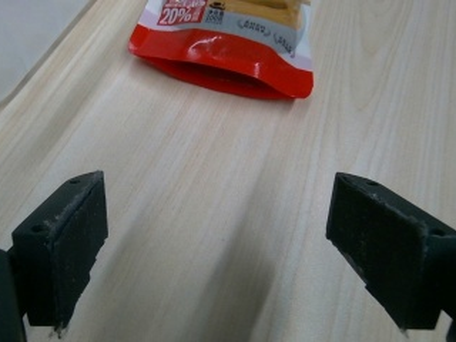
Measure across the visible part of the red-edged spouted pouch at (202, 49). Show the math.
Actual span ~ 9.7 cm
Edges: (128, 49), (309, 49)
Span in pixels = 309 - 128 = 181 px
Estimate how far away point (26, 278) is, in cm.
6.4
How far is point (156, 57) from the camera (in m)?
0.148
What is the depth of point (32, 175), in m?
0.127
